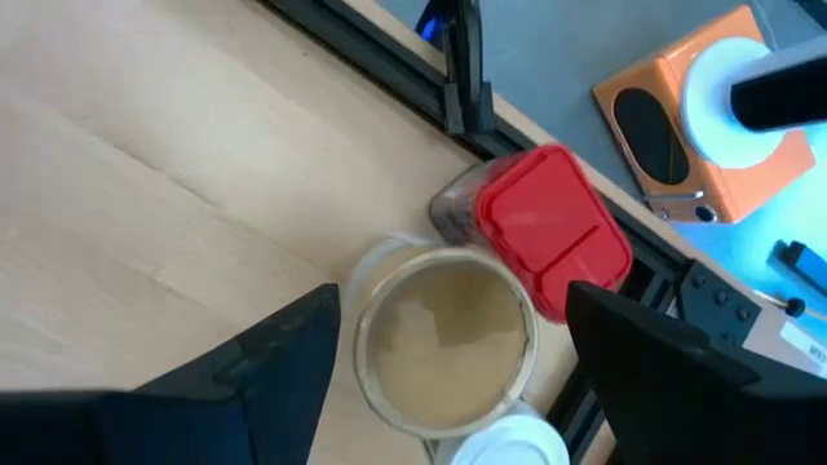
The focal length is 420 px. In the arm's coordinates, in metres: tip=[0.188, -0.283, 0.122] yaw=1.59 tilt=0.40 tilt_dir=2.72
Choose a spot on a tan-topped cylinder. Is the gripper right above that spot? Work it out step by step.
Tan-topped cylinder: at (445, 337)
Where the gripper would land: (433, 292)
Error right in the image ≈ 0.004 m
Error up in the image ≈ -0.014 m
Image right, in the arm's axes = (cos(yaw), sin(yaw)) = (cos(1.59), sin(1.59)) = (-0.019, 1.000)
Image up, in the arm's axes = (-sin(yaw), cos(yaw)) = (-1.000, -0.019)
Move = error right · image right + error up · image up = 0.004 · (-0.019, 1.000) + (-0.014) · (-1.000, -0.019) = (0.014, 0.004) m
New position = tip + move = (0.188, -0.283) + (0.014, 0.004) = (0.202, -0.279) m
Length of the move = √(0.014² + 0.004²) = 0.015 m
Lined up (within 0.02 m)? 0.015 < 0.02, so yes
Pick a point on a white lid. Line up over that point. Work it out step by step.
White lid: at (503, 444)
Where the gripper would land: (433, 292)
Error right in the image ≈ 0.024 m
Error up in the image ≈ -0.051 m
Image right, in the arm's axes = (cos(yaw), sin(yaw)) = (cos(1.59), sin(1.59)) = (-0.019, 1.000)
Image up, in the arm's axes = (-sin(yaw), cos(yaw)) = (-1.000, -0.019)
Move = error right · image right + error up · image up = 0.024 · (-0.019, 1.000) + (-0.051) · (-1.000, -0.019) = (0.051, 0.025) m
New position = tip + move = (0.188, -0.283) + (0.051, 0.025) = (0.239, -0.258) m
Length of the move = √(0.051² + 0.025²) = 0.057 m
Already lined up (within 0.02 m)? 0.057 ≥ 0.02, so no
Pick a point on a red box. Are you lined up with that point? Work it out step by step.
Red box: at (553, 246)
Where the gripper would land: (433, 292)
Error right in the image ≈ 0.054 m
Error up in the image ≈ 0.013 m
Image right, in the arm's axes = (cos(yaw), sin(yaw)) = (cos(1.59), sin(1.59)) = (-0.019, 1.000)
Image up, in the arm's axes = (-sin(yaw), cos(yaw)) = (-1.000, -0.019)
Move = error right · image right + error up · image up = 0.054 · (-0.019, 1.000) + 0.013 · (-1.000, -0.019) = (-0.014, 0.054) m
New position = tip + move = (0.188, -0.283) + (-0.014, 0.054) = (0.174, -0.229) m
Length of the move = √((-0.014)² + 0.054²) = 0.056 m
Lined up (within 0.02 m)? 0.056 ≥ 0.02, so no
